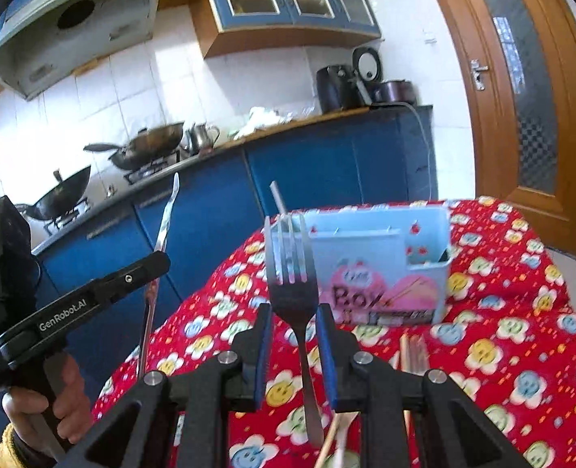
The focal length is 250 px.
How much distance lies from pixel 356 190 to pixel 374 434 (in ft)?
3.534

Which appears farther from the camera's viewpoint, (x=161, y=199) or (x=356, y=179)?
(x=356, y=179)

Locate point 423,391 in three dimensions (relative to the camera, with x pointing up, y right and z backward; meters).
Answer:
(-0.046, 0.041, -0.055)

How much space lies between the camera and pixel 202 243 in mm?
761

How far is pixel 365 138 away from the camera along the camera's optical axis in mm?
1012

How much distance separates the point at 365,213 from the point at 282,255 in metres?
0.169

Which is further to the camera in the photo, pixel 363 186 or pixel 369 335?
pixel 363 186

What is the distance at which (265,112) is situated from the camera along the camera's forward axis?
88.5 cm

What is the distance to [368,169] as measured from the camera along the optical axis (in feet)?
3.487

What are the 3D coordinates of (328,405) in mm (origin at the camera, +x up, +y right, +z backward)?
(-139, 33, -165)

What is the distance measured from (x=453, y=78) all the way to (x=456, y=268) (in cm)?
139.8

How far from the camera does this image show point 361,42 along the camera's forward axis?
128.9 cm

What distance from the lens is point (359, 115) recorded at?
0.965m

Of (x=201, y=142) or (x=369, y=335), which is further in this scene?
(x=201, y=142)

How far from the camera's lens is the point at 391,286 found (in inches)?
8.62

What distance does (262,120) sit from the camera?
0.829m

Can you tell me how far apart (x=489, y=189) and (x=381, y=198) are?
0.740m

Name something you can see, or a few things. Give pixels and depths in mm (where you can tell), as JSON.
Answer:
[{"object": "red smiley tablecloth", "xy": [507, 355]}, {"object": "fork", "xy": [292, 274], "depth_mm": 122}]
